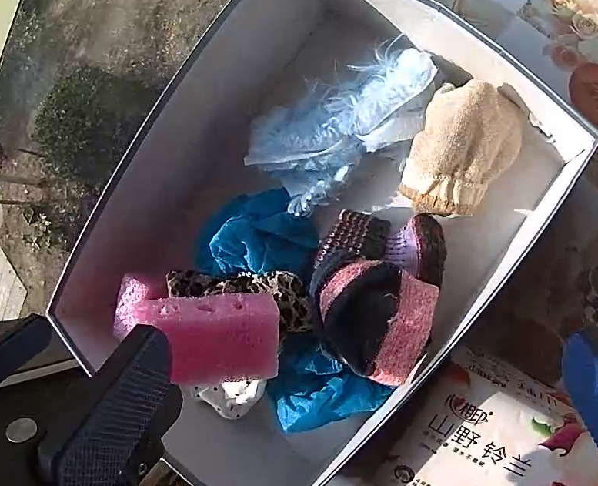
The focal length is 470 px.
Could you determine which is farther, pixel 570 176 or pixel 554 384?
pixel 554 384

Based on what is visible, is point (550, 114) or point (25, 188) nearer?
point (550, 114)

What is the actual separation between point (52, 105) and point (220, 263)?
1.32 m

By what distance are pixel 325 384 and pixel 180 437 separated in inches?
3.94

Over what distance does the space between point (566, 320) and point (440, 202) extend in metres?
0.12

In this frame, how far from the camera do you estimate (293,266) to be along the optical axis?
298mm

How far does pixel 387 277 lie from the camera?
0.786 feet

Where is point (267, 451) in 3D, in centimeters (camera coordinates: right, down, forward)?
(-2.6, 14.9, 31.6)

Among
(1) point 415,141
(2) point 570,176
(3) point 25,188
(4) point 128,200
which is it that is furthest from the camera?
(3) point 25,188

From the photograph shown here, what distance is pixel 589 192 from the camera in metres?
0.26

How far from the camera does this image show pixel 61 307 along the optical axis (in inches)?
11.79

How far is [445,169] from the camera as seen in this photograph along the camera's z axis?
239 mm

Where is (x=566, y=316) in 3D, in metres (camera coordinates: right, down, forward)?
(0.167, 0.050, 0.264)

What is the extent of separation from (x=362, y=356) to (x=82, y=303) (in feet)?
0.67

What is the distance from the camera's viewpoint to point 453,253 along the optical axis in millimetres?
286

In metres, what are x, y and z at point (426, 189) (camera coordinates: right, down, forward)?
(0.069, -0.028, 0.248)

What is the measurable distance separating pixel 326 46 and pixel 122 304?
0.23m

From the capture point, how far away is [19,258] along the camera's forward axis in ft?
4.46

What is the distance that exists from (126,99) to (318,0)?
103.7cm

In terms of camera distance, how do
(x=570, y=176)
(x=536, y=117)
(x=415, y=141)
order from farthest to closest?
(x=415, y=141) > (x=536, y=117) > (x=570, y=176)

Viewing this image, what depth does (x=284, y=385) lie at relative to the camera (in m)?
0.29

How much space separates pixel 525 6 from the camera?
26.6 cm
